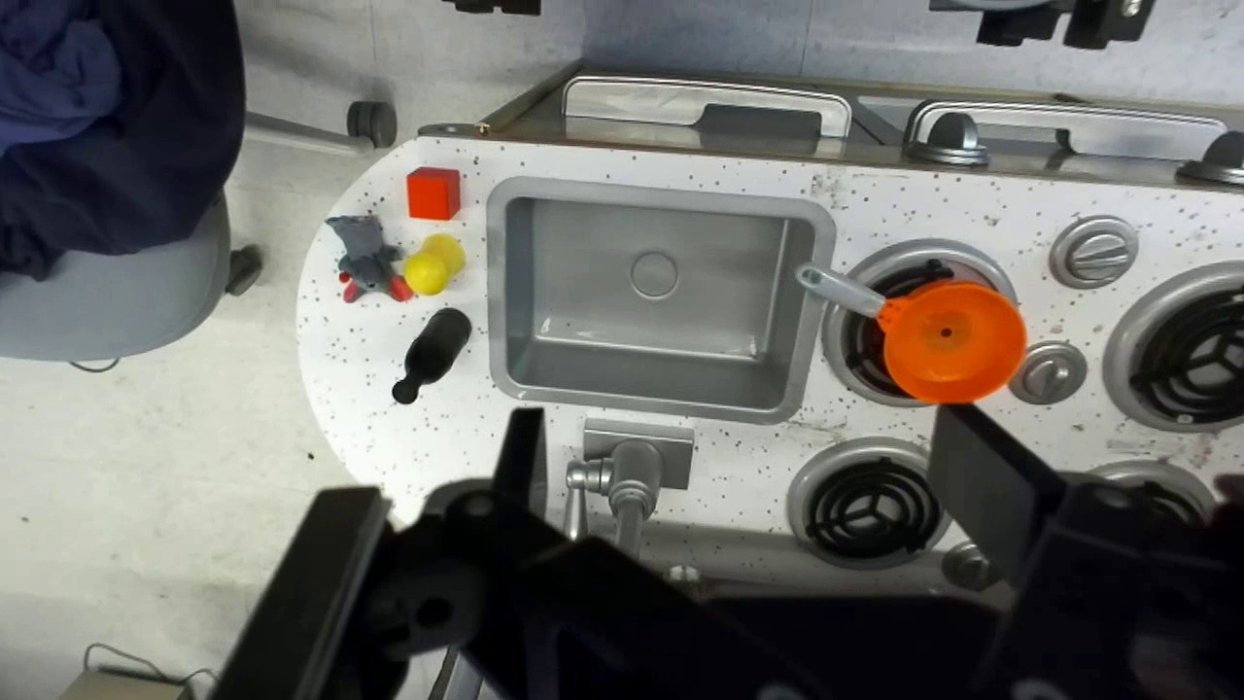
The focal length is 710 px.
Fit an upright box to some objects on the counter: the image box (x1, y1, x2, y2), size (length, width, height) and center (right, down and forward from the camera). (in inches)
red cube: [406, 167, 461, 221], [1.3, 1.2, 1.1], [-5.1, -4.5, 19.8] in
black bottle: [392, 308, 471, 404], [1.0, 1.0, 4.1], [-5.3, -0.1, 20.2] in
yellow toy cup: [403, 233, 465, 296], [1.2, 1.1, 1.9], [-5.3, -2.5, 20.3] in

